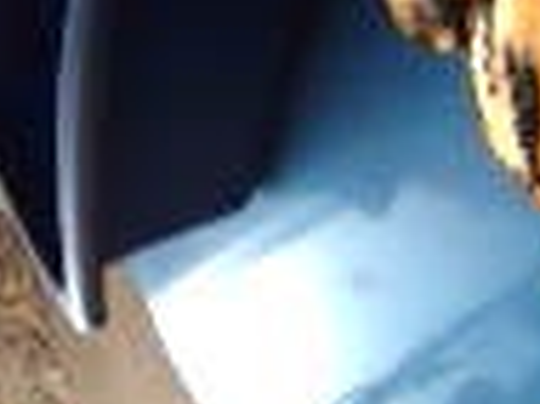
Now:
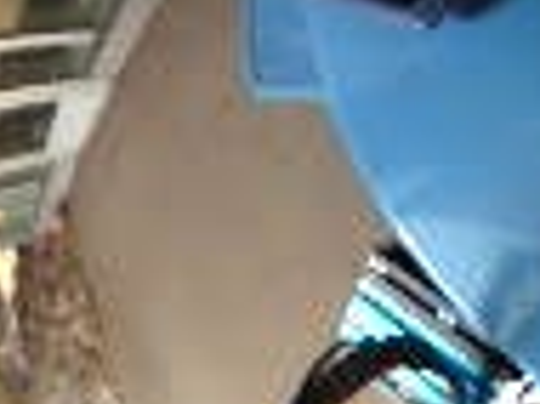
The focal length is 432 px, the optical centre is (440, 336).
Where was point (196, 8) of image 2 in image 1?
out of view
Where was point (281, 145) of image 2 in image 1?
hidden
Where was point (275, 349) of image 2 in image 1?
hidden
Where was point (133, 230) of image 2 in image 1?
hidden
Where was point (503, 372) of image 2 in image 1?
out of view
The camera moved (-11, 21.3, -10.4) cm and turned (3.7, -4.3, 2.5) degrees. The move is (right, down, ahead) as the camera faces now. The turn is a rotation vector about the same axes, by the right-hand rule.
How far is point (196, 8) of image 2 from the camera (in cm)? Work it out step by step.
Match in image 1: out of view, so can't triangulate
Estimated depth ≈ 146.6 cm
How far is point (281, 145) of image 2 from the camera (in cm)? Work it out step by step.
Match in image 1: hidden, so can't triangulate
Estimated depth ≈ 150.4 cm
